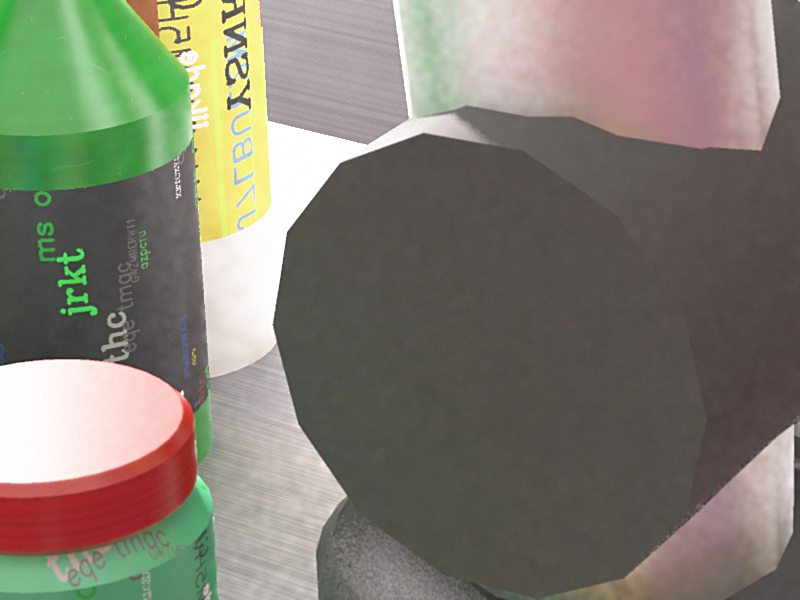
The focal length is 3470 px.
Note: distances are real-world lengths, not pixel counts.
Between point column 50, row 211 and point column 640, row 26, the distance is 20.3 cm.
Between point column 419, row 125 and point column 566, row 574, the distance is 9.8 cm.
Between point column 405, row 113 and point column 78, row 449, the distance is 68.9 cm.
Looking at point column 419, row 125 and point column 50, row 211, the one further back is point column 50, row 211.
